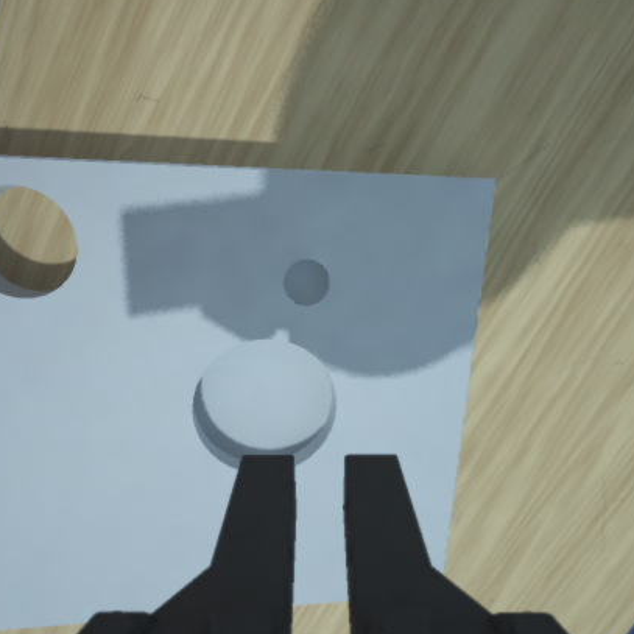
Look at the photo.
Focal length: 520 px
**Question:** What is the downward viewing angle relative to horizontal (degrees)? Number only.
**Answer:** 75

